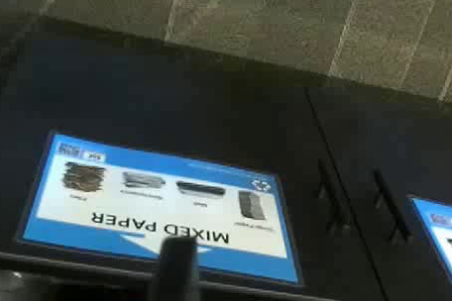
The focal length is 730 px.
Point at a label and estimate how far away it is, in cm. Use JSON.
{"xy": [124, 199], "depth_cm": 80.3}
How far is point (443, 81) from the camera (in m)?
1.371
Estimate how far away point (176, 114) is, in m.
1.027
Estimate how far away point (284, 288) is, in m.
0.738
